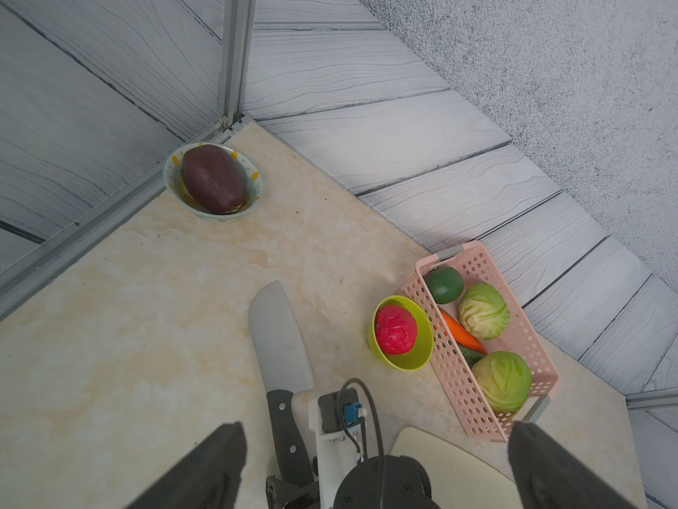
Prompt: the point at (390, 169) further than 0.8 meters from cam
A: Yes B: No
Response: B

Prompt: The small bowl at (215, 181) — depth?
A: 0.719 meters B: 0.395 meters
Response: B

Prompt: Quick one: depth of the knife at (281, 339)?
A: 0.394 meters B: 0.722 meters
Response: A

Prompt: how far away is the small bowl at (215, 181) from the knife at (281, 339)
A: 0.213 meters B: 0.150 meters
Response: A

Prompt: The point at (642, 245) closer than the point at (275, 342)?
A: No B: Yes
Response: A

